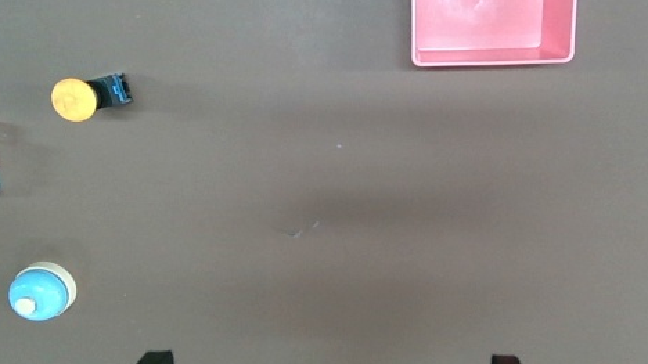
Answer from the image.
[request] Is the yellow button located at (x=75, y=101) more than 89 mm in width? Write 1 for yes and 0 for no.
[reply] 0
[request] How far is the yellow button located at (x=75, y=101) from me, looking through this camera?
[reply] Measured from the camera, the yellow button located at (x=75, y=101) is 47.4 cm away.
